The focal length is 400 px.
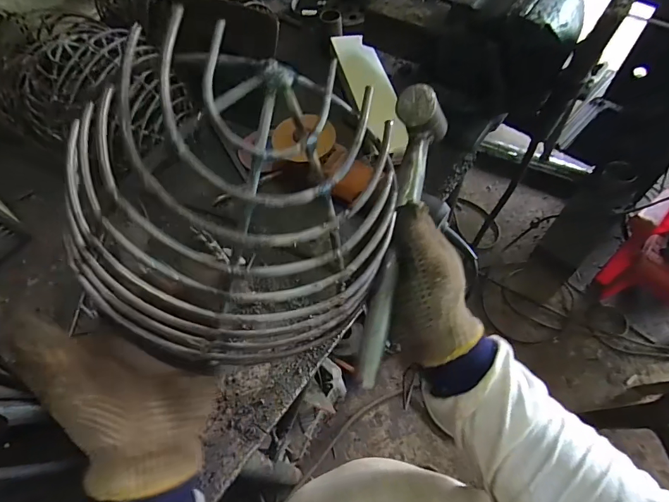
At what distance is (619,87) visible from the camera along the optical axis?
1142mm

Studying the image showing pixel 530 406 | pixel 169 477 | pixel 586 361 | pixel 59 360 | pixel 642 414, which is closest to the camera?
pixel 59 360

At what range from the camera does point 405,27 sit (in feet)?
2.18

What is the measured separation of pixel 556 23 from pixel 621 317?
1.24 metres

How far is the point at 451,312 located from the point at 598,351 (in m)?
1.32

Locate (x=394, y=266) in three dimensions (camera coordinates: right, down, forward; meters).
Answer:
(0.050, 0.013, 0.336)

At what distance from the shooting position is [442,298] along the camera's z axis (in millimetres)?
309

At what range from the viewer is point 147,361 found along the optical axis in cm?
28.8

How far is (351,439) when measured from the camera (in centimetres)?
128.2

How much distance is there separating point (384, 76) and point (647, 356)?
1.31 meters

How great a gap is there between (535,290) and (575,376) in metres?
0.31

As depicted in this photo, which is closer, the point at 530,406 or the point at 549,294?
the point at 530,406

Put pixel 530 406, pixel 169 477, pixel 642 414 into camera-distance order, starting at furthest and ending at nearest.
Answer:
pixel 642 414, pixel 530 406, pixel 169 477

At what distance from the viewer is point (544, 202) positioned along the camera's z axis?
5.436 feet

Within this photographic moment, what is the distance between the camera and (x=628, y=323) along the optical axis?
1392mm

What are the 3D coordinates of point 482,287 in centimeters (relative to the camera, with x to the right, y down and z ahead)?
(53.8, 13.4, 145.8)

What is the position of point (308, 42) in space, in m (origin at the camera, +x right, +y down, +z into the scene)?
(-0.058, -0.457, 0.882)

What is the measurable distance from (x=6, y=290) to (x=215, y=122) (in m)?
0.66

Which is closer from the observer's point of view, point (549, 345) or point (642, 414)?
point (642, 414)

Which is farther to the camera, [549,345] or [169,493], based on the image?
[549,345]

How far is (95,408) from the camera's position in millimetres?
248

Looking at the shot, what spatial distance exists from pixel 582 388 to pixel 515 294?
0.36 metres

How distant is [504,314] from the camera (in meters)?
1.46
